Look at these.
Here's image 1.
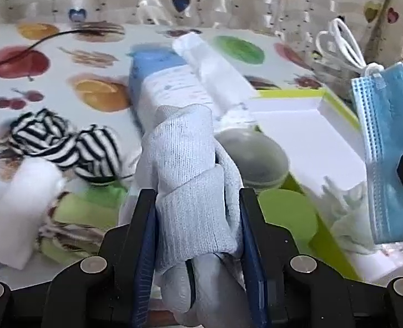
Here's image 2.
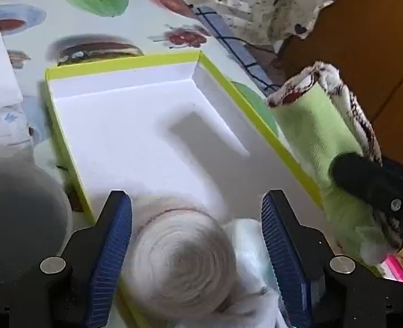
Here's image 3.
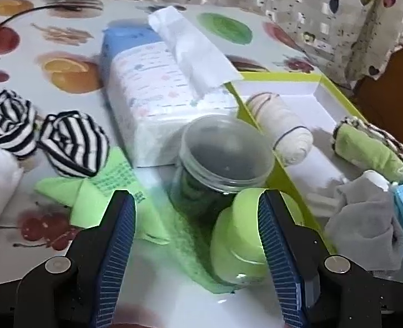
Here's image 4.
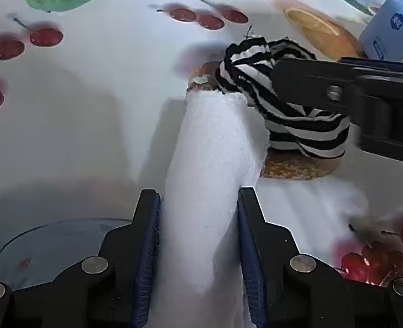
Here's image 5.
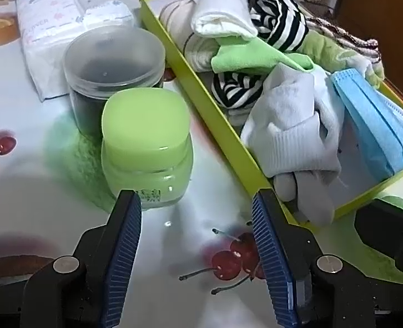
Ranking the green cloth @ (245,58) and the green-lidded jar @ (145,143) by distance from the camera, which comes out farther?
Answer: The green cloth
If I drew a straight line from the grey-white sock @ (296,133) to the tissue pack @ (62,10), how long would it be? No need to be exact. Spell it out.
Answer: Nineteen centimetres
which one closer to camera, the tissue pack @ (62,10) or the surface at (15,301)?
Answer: The surface at (15,301)
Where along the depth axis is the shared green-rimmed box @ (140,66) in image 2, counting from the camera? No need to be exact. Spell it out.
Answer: Twenty-nine centimetres
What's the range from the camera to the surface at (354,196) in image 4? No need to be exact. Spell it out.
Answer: Seventeen centimetres
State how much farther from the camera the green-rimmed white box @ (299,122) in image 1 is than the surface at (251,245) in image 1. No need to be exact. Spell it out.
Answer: Thirty-five centimetres
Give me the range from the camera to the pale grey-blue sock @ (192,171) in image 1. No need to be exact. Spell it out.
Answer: Eleven centimetres
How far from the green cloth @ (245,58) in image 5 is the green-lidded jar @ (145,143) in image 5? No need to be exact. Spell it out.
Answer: Ten centimetres
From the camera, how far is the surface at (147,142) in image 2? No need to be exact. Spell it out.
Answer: Twenty-seven centimetres
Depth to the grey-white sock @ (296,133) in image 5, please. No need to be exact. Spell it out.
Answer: Eighteen centimetres
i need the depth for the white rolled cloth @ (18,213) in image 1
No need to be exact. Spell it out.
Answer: Twenty-three centimetres
